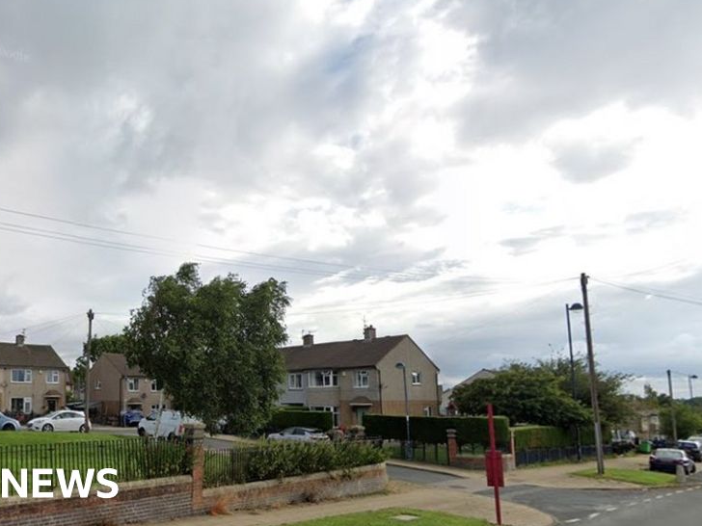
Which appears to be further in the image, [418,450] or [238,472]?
[418,450]

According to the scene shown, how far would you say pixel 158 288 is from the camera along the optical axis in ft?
84.2

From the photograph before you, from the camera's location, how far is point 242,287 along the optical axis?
2732 cm

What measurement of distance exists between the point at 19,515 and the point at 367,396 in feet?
131

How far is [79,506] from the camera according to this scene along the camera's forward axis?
1365cm

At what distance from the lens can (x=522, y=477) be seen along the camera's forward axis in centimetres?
3048

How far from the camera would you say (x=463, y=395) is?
42.7m

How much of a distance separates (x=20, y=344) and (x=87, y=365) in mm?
18161

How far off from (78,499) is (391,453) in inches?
917

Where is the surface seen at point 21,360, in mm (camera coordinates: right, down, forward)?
(-27985, 8344, 57468)

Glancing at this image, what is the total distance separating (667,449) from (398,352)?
797 inches

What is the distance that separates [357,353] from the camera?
180 ft

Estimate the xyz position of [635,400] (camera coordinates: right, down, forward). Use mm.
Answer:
(24582, 11903, 60426)

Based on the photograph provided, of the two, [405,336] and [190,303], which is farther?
[405,336]

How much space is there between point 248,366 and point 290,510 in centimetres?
889

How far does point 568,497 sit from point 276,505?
11174 mm

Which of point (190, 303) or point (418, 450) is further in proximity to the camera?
point (418, 450)

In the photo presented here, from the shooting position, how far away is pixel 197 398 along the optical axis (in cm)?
2551

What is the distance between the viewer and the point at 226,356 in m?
25.6

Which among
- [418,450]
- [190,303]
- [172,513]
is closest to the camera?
[172,513]

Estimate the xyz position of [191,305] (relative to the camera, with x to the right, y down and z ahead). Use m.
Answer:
(-5.88, 1.59, 25.13)

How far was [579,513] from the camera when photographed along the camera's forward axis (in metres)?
20.0

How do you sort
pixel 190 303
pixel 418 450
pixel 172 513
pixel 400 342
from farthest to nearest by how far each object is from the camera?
pixel 400 342 → pixel 418 450 → pixel 190 303 → pixel 172 513
